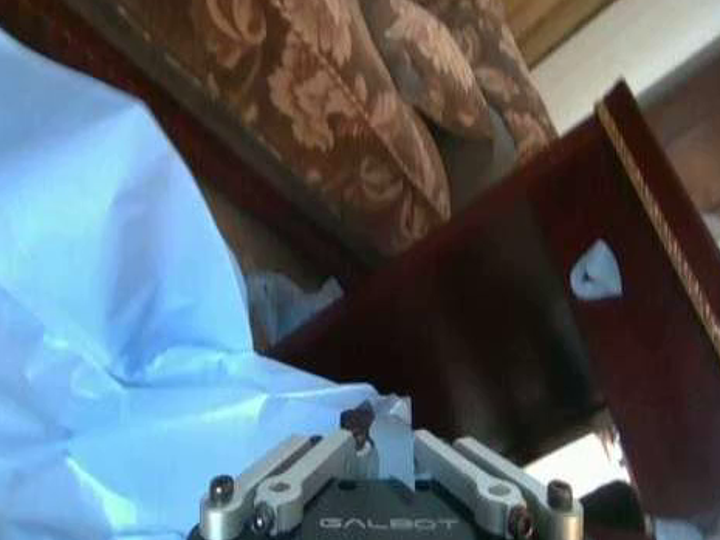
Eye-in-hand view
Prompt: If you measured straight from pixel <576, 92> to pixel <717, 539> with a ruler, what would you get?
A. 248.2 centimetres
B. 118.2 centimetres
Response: A

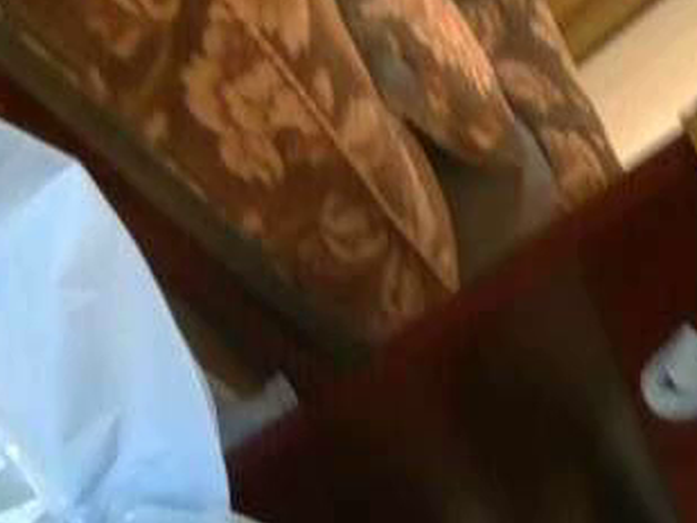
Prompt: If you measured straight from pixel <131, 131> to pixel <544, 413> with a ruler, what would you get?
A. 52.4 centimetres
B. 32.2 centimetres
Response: A

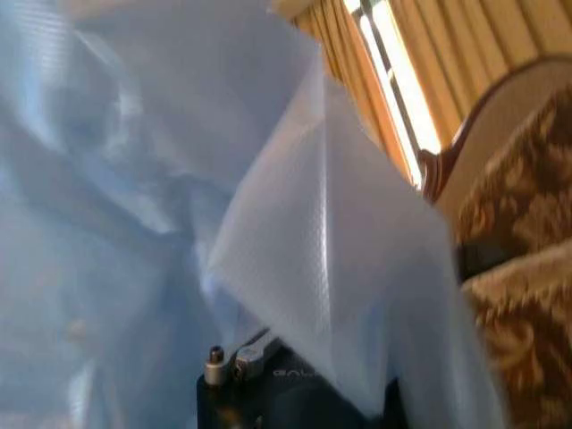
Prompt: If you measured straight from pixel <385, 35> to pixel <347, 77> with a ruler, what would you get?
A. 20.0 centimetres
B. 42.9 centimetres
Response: B

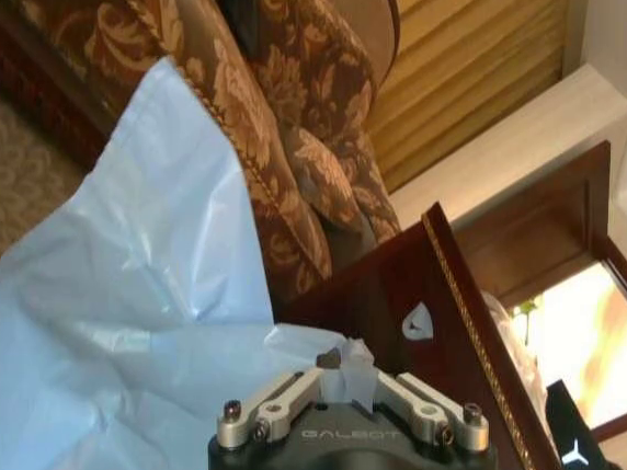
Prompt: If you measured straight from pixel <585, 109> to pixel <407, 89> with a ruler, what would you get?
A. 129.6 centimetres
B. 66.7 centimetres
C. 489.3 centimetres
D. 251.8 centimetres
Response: A

